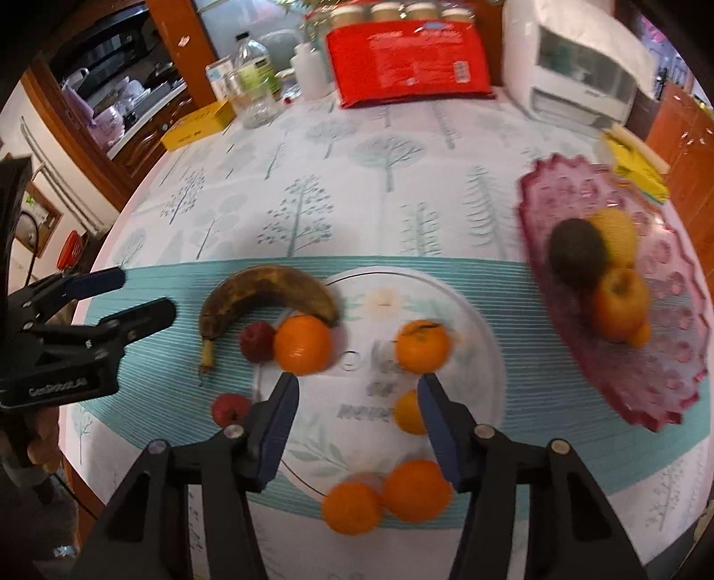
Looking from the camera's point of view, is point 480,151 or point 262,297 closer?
point 262,297

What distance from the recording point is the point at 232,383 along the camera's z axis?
21.6cm

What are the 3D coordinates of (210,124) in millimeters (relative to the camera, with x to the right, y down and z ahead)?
(-317, -392, 424)

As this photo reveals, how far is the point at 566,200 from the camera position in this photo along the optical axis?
0.672 feet

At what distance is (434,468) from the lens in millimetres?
147

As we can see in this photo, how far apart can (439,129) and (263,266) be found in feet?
1.06

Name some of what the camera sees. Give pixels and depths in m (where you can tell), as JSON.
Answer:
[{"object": "avocado", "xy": [577, 259], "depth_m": 0.147}, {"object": "small orange", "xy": [407, 413], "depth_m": 0.167}, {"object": "stemmed orange", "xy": [422, 345], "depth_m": 0.177}, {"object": "yellow fruit", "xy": [617, 236]}, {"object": "apple", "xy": [619, 304]}, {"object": "pink glass bowl", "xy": [670, 379]}]

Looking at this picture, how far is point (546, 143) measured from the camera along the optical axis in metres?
0.30

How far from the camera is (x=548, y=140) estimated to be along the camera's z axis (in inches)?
11.88

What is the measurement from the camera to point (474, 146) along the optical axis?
0.30 m

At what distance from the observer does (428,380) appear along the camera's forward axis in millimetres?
110

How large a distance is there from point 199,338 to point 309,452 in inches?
6.13

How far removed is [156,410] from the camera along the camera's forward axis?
213mm

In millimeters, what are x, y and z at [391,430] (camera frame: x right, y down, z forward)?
(24, 91, 185)

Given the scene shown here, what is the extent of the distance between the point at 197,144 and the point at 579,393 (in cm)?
74.1

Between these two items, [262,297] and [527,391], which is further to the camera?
[262,297]

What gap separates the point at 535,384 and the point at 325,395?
0.556ft
